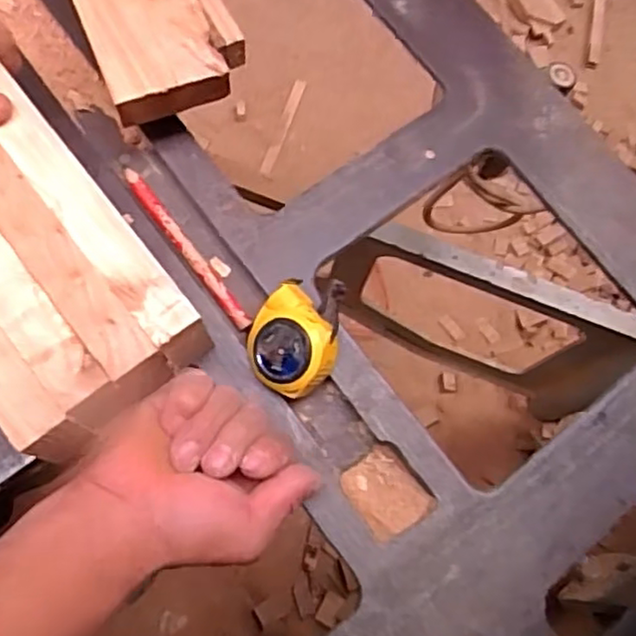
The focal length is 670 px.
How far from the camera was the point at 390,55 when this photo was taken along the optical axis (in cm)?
142.1

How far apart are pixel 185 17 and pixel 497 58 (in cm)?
24.3

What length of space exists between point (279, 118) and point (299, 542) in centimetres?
84.4

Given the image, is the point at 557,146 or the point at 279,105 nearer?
the point at 557,146

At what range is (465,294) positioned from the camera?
1337 millimetres

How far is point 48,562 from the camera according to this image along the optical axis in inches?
12.41

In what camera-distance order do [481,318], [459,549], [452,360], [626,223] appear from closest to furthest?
1. [459,549]
2. [626,223]
3. [452,360]
4. [481,318]

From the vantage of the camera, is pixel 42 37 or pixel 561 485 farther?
pixel 42 37

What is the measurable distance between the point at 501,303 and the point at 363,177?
2.974 ft

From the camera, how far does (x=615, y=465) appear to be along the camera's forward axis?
440mm

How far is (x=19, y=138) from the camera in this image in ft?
1.28

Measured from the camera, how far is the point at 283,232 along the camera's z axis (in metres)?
0.47

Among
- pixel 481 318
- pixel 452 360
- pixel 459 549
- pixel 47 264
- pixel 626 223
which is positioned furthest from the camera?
pixel 481 318

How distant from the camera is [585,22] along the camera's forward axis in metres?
1.57

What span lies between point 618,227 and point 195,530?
368 millimetres

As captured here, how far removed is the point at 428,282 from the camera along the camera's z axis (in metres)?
1.34

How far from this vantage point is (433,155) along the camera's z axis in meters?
0.50

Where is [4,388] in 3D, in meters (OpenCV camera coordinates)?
(-0.163, 0.037, 0.351)

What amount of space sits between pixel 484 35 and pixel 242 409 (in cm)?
36.2

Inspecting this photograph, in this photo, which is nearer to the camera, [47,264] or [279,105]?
[47,264]

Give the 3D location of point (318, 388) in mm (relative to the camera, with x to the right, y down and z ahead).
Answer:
(0, 48, 450)

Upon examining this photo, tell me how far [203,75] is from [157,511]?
0.27 m

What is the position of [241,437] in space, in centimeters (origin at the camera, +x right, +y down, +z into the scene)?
(-4.2, 6.6, 36.9)
